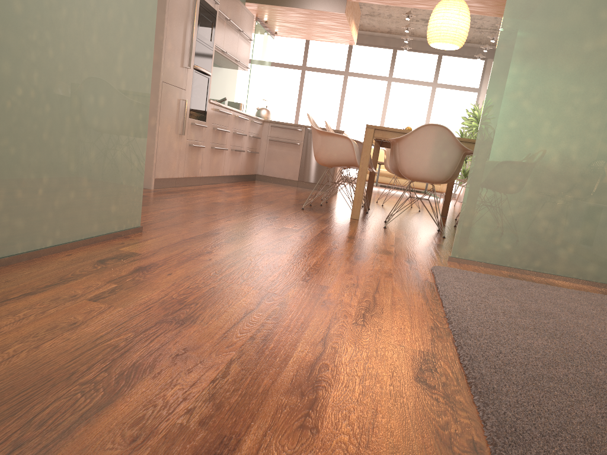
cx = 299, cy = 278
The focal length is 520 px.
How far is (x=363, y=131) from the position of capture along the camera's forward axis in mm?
12406

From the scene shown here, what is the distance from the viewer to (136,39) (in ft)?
7.33

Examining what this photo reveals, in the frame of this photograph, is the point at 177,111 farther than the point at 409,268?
Yes

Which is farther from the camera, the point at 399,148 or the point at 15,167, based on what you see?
the point at 399,148

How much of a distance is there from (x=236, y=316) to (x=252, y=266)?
69cm

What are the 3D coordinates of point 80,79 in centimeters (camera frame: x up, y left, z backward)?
(73, 80, -191)

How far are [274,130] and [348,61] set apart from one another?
18.0 feet

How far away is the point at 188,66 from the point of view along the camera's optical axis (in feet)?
15.8

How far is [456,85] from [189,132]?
28.4ft

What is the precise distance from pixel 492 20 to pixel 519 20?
8086mm

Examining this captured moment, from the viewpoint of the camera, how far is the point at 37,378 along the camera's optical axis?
101cm

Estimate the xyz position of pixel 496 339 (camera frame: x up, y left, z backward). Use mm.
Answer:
(-191, -612, -1628)

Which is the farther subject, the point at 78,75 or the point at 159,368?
the point at 78,75

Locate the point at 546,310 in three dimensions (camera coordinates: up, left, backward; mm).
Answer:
(-130, -1006, -2134)

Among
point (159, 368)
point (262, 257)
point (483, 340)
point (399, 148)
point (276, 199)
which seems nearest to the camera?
point (159, 368)

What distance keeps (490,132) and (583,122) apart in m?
0.48

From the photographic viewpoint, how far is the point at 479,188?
3.02 m

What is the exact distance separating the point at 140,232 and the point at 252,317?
125 centimetres

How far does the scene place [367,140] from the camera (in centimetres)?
446

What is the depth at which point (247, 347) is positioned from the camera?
4.32 feet

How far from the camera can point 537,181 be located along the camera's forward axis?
2.96 m

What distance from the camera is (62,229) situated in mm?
1971

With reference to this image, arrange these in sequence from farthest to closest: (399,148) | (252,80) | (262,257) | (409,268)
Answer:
(252,80) > (399,148) > (409,268) > (262,257)
